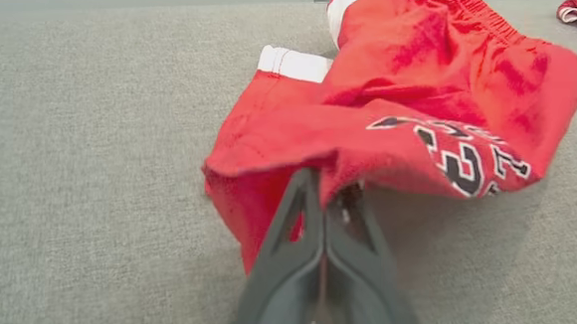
* **measured depth of pixel <123, 137>:** 0.290 m
* **Distance (pixel <289, 27>, pixel <123, 137>):** 0.205 m
* **pixel <533, 27> / pixel <35, 100> distance:** 0.454 m
* **pixel <502, 37> ↔ pixel <213, 114> distance:** 0.207 m
* **pixel <213, 114> distance from lens:** 0.313 m
* **pixel <35, 100> or pixel <289, 27> in front:** pixel <35, 100>
